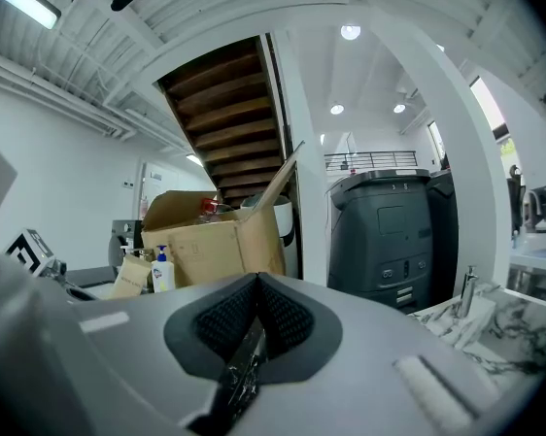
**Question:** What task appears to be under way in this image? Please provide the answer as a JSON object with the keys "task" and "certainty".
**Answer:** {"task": "unclear; the gripper is positioned over a grey surface and no object is plainly being held", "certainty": "low"}

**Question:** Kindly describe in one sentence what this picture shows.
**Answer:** A wide-angle view from a gripper shows a grey surface in a white-walled interior, with an open cardboard box beneath a wooden staircase, a large dark plastic container to the right, and a faucet beside a marbled surface.

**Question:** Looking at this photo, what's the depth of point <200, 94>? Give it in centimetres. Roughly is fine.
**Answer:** roughly 123 cm

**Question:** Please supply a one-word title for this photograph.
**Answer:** Workspace

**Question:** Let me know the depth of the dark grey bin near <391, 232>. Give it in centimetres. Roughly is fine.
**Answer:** roughly 61 cm

